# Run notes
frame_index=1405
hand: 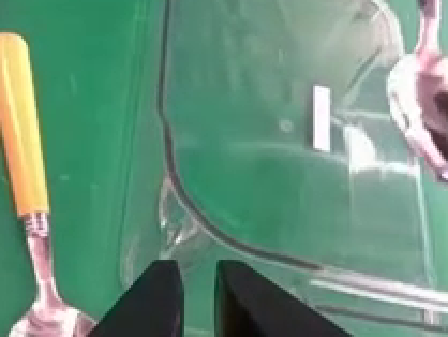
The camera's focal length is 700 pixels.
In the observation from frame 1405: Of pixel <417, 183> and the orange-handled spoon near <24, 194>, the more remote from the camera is pixel <417, 183>.
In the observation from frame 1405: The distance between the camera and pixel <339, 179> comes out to 35.2cm.
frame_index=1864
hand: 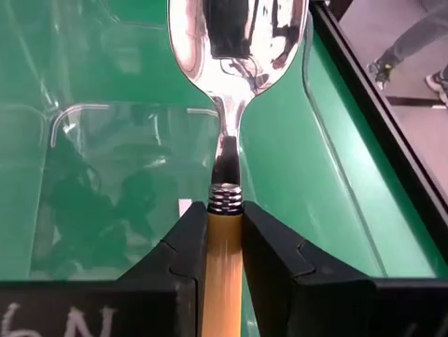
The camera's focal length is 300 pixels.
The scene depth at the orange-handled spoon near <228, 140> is 9.9cm.
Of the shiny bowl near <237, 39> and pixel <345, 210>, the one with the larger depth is pixel <345, 210>.
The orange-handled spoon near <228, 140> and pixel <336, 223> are 17.8cm apart.
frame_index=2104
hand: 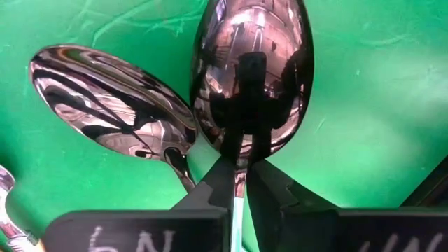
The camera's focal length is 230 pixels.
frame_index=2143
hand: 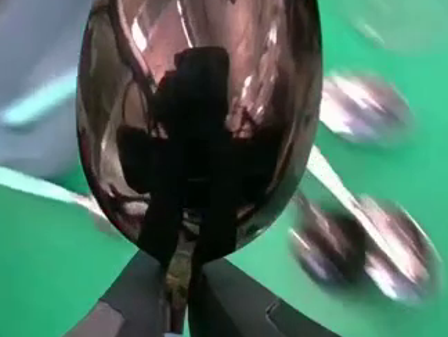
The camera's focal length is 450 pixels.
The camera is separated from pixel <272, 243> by 29.4cm.
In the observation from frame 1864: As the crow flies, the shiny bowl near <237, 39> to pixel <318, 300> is 7.4cm.
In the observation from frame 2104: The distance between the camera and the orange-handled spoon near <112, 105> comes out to 8.3cm.
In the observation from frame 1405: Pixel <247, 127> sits 34.8cm from the camera.
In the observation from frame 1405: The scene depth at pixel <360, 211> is 34.7cm.
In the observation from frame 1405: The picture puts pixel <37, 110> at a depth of 31.1cm.
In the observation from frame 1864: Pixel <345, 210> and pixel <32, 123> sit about 25.2cm from each other.
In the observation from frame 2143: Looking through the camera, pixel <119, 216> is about 8.3cm away.
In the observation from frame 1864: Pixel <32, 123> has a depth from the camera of 21.2cm.
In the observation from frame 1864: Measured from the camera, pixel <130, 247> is 18.9cm away.
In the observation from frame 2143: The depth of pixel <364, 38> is 32.0cm.
